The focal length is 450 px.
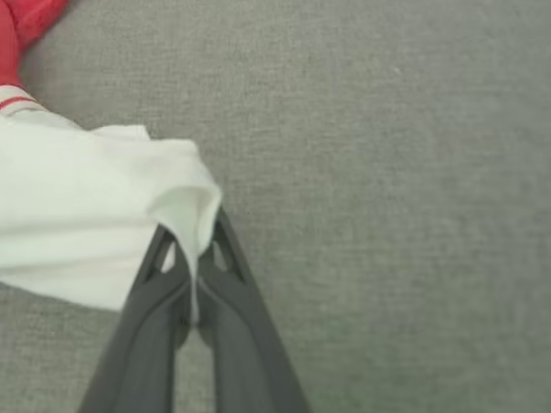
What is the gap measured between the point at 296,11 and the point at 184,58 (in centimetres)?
6.4

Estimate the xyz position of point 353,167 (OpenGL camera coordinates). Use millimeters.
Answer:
(28, 15, -175)

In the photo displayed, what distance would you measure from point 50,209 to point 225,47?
124 mm

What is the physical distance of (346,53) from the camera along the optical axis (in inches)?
8.23

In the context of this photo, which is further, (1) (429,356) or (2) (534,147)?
(2) (534,147)

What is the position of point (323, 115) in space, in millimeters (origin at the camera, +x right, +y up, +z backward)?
(19, 38, -189)

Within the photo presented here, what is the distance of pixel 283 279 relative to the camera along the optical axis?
0.500 feet

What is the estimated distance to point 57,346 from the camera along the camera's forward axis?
0.451 ft

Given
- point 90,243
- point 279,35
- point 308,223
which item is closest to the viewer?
point 90,243

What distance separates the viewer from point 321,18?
0.224 meters

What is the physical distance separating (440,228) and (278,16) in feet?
0.432

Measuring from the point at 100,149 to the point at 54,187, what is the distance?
0.019 meters

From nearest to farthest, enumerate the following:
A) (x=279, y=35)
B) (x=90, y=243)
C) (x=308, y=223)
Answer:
(x=90, y=243) → (x=308, y=223) → (x=279, y=35)

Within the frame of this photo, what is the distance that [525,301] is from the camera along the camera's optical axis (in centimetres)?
15.4

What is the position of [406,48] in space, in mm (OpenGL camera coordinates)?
(58, 71, -211)

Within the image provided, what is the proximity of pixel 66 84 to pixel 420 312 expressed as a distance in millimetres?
178

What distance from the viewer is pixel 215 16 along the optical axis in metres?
0.226

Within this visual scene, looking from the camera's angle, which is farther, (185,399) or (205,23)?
(205,23)

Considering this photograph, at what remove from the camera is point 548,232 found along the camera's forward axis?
0.166 m

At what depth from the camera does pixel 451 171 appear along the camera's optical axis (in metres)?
0.176

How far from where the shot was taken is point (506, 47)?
213 millimetres

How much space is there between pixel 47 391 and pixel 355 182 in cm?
12.7

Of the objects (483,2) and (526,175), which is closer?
(526,175)
